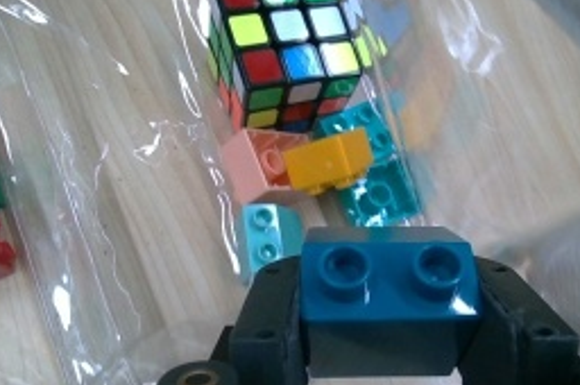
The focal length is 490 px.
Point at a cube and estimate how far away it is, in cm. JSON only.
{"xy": [284, 57], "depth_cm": 21.3}
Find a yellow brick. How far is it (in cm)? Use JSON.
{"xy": [327, 164], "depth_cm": 22.6}
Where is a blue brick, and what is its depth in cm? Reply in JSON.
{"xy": [390, 279], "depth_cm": 8.4}
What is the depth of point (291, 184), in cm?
23.6
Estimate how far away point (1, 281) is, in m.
0.219
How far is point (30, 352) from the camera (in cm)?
21.6
